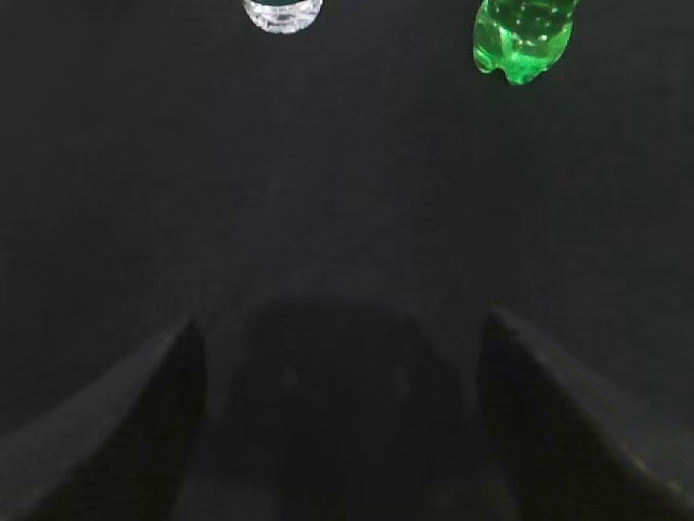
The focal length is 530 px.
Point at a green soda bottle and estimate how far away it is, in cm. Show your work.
Position in the image: (522, 37)
Endpoints: (474, 42), (567, 42)
Size in pixels = 567 − 474 = 93 px
Real size ≈ 5.6 cm
Distance from the camera = focal length × real size / size in pixels = 530 × 5.6 / 93 = 31.9 cm
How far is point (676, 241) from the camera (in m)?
0.289
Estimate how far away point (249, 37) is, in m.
0.371
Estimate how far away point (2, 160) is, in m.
0.331
